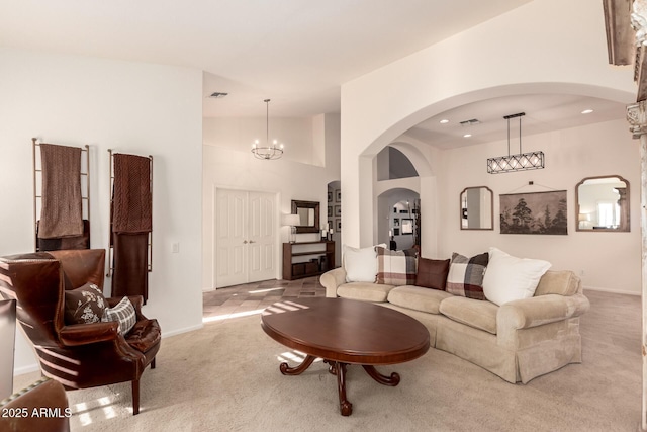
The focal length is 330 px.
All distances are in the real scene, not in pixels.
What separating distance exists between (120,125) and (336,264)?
20.2 ft

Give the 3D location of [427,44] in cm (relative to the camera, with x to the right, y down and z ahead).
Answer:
(117, -195, 374)

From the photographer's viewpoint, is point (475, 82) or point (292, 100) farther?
point (292, 100)

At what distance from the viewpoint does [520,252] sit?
269 inches

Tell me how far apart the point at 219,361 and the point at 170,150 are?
8.04 ft

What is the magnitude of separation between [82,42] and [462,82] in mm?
3866

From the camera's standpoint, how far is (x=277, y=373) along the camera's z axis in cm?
274

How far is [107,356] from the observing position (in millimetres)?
2129

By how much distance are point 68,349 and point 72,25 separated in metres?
2.78

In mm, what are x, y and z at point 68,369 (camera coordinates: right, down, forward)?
(-1633, 983, 2111)

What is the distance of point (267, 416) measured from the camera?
2.14 metres

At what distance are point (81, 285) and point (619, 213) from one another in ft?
25.8

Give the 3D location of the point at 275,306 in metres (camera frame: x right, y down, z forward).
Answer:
(-0.57, 1.06, 3.91)

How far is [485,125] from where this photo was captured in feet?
19.9

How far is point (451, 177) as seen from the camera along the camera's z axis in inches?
310

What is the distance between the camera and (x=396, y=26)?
334cm

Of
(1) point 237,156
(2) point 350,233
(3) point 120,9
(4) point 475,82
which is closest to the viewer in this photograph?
(3) point 120,9

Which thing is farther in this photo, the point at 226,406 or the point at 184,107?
the point at 184,107

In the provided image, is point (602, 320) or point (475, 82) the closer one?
point (475, 82)

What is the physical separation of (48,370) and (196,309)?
1.94 meters

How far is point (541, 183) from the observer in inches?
260

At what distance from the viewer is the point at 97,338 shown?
2.06m

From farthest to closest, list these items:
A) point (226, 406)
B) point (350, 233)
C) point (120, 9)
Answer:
point (350, 233), point (120, 9), point (226, 406)
